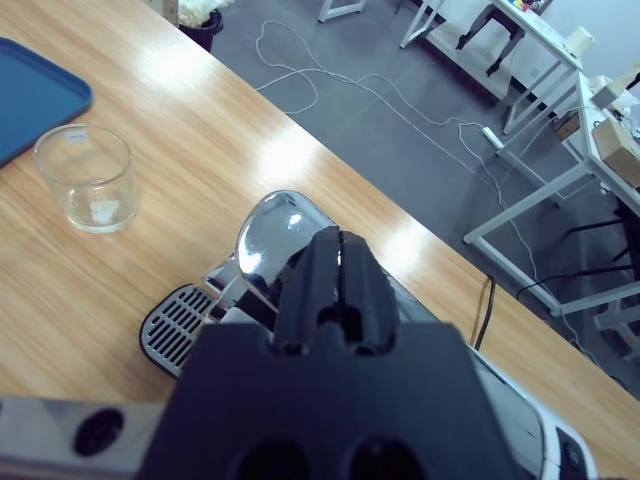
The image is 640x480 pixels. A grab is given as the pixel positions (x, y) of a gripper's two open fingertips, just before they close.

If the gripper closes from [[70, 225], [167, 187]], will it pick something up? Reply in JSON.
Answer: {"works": false, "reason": "slips"}

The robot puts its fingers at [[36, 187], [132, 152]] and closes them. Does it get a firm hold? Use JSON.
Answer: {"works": true}

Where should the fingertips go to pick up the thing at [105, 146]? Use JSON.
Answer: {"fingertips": [[31, 179], [142, 165]]}

